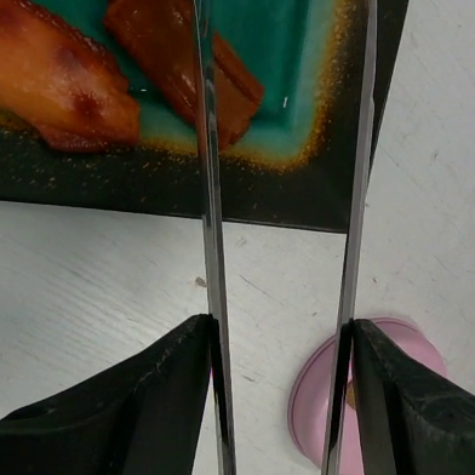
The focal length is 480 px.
(1) By how much should the gripper move forward to bring its tips level with the red-brown bar @ column 149, row 10?
A) 14.6 cm B) 6.9 cm C) 4.8 cm D) 10.1 cm
Solution: D)
(2) Estimate the left/right move needed to align the gripper with the red-brown bar @ column 149, row 10.
A) 4.9 cm right B) 4.9 cm left
Solution: B)
